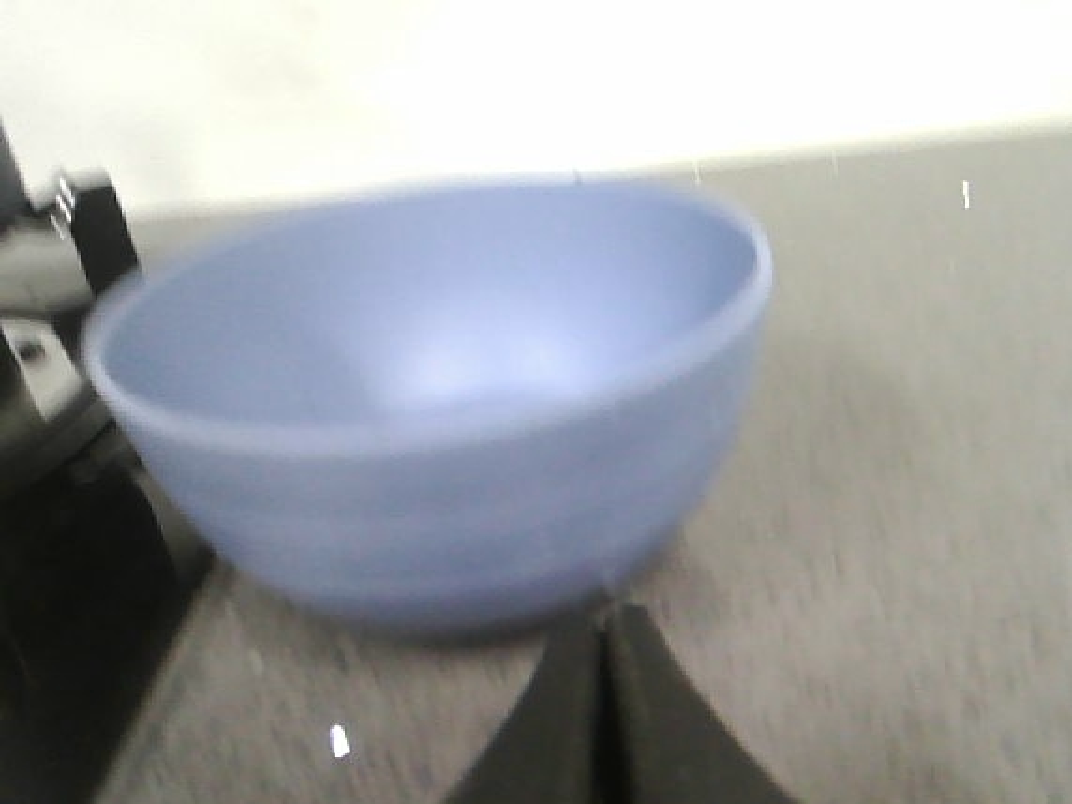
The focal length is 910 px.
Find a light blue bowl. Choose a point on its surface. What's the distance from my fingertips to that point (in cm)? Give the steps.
Where the fingertips would meet: at (612, 679), depth ≈ 11.7 cm
Light blue bowl: at (439, 407), depth ≈ 27.4 cm
Ahead = object depth - fingertip depth = 27.4 - 11.7 = 15.7 cm
Right of the fingertips ≈ -5.1 cm
Down from the fingertips ≈ -3.9 cm
Total distance = √(ahead² + right² + down²) = √(15.7² + (-5.1)² + (-3.9)²) = 17.0 cm
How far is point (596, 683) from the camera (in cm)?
9.4
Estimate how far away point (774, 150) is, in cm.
54.9
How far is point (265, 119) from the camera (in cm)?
52.6
